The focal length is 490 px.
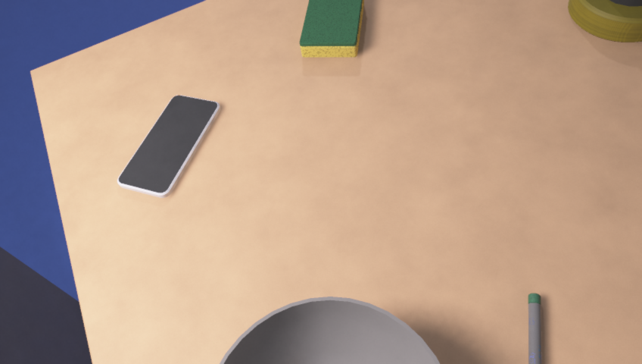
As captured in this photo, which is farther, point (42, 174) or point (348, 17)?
point (42, 174)

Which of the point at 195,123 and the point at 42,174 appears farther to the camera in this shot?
the point at 42,174

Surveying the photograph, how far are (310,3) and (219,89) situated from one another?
0.176 meters

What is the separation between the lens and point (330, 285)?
0.468 meters

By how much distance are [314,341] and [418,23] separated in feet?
1.467

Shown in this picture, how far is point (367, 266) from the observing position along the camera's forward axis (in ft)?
1.556

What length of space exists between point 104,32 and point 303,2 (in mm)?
1388

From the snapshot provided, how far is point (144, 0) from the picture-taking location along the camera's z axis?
1916 millimetres

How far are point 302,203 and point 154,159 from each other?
0.612 feet

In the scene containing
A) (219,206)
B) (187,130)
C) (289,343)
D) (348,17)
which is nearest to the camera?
(289,343)

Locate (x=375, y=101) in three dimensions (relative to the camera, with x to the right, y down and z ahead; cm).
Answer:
(6.5, -9.6, 59.3)

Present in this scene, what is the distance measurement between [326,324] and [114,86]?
0.456 meters

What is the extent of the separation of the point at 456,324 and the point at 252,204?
238mm

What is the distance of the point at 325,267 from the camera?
47.9 cm

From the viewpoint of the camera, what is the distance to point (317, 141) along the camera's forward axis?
0.569 m

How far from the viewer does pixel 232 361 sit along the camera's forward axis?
0.382m

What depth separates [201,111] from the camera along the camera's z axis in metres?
0.607

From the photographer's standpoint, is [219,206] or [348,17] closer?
[219,206]

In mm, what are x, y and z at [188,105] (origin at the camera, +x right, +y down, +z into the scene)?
(-166, -95, 616)

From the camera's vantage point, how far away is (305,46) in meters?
0.637

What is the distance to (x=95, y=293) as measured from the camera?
1.618ft

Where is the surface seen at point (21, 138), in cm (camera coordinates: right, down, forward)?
(-95.0, -13.8, 156.6)

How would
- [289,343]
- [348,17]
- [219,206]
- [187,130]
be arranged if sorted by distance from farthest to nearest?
[348,17]
[187,130]
[219,206]
[289,343]
